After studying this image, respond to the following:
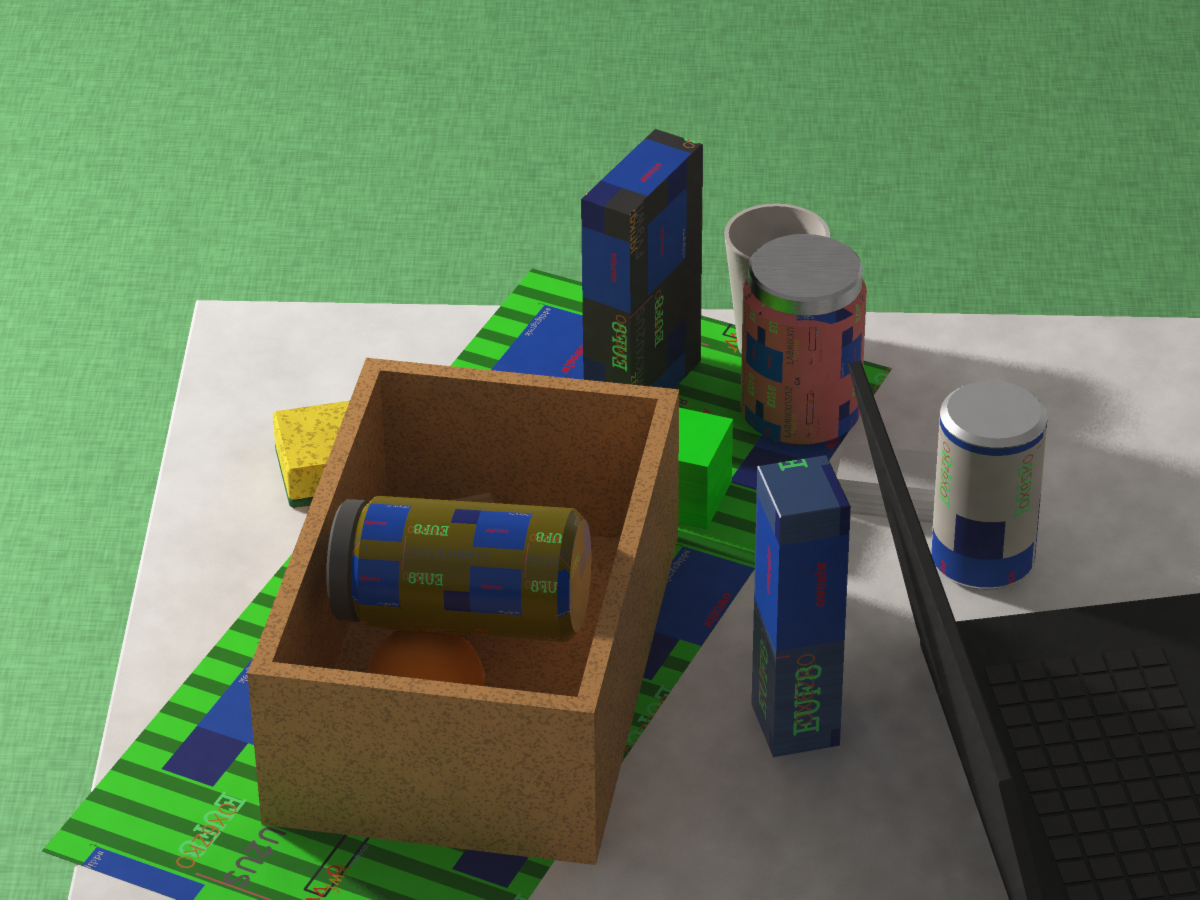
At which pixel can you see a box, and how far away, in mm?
(644, 265), 2353 mm

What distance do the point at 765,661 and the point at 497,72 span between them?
1884 millimetres

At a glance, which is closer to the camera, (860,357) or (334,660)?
(334,660)

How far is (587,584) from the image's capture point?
2.151m

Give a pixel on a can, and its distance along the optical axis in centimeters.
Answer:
[988, 484], 223.8 centimeters

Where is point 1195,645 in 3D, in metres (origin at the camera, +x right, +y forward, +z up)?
(0.366, 2.236, -0.120)

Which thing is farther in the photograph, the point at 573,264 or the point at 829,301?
the point at 573,264

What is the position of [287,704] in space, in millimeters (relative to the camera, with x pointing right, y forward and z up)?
(-178, 2072, -145)

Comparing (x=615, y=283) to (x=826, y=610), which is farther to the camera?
(x=615, y=283)

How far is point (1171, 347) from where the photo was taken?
2.493 meters

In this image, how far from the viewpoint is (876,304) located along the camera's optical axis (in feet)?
11.856

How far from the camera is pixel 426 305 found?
2538mm

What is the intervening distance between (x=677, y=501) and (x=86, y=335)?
1.393m

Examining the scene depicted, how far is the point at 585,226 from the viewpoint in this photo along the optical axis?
2.336 meters

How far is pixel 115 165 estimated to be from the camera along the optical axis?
12.521 ft

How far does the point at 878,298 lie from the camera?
362.2 cm

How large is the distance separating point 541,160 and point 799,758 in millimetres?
1720

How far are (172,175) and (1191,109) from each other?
108.5 centimetres

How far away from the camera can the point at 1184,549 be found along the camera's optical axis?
7.630 feet
